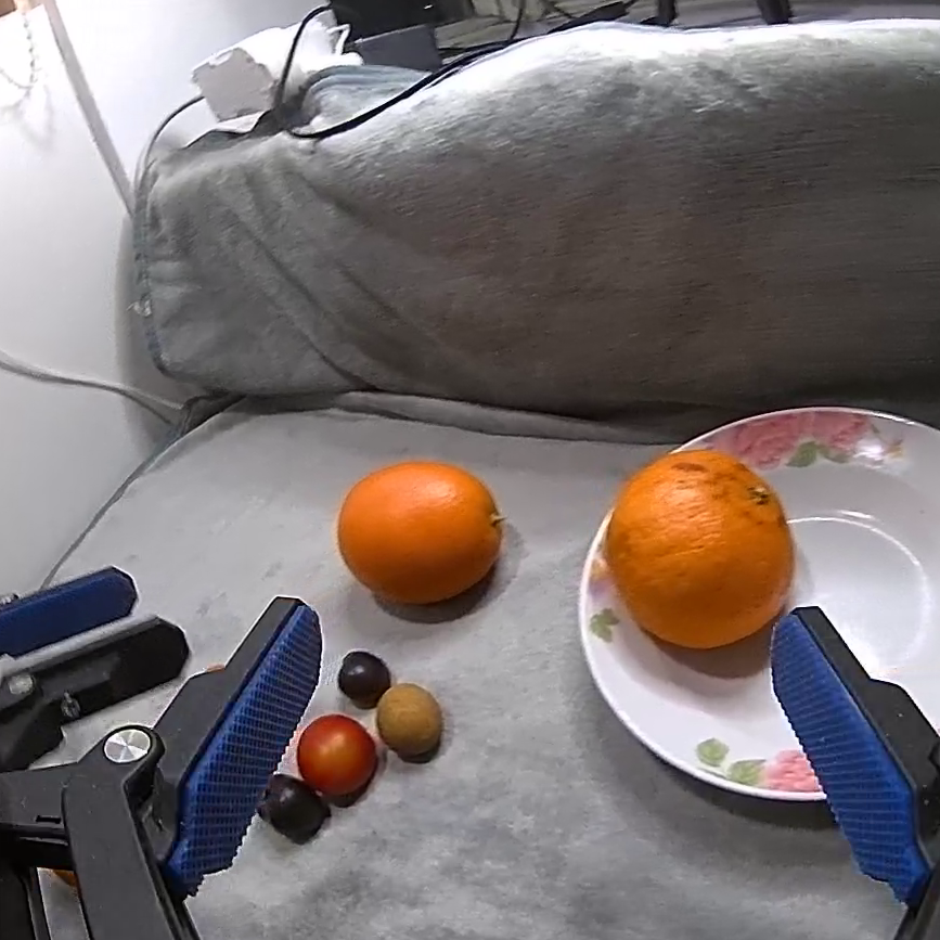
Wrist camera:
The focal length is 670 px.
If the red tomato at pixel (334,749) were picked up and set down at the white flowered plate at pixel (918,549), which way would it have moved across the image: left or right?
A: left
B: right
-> B
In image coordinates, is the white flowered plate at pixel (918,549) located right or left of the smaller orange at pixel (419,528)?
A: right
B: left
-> A
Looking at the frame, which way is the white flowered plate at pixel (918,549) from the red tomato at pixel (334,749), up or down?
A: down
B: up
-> B
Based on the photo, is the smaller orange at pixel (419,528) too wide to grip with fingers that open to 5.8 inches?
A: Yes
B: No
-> B
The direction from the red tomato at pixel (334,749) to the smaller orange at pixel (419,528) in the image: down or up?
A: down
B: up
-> B
